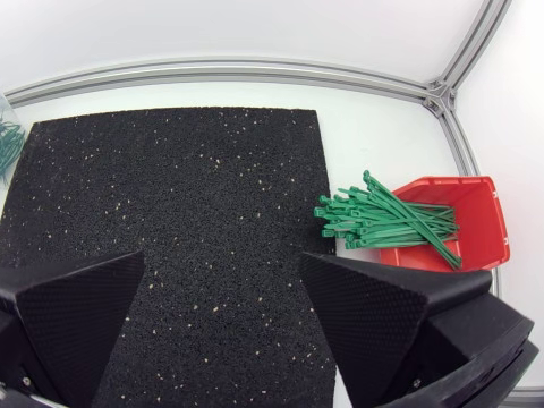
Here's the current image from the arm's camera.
- farther of the surface at 204,297 and the surface at 145,91: surface at 145,91
- Euclidean the surface at 190,202–the surface at 56,238 (cm): 23.4
- the surface at 130,83 z-depth (cm): 42.8
- the surface at 56,238 distance from viewpoint (cm): 29.7
- farther from viewpoint the surface at 190,202 vs the surface at 415,314: surface at 190,202
- straight-line distance the surface at 145,91 to the surface at 130,83 (cm): 4.2
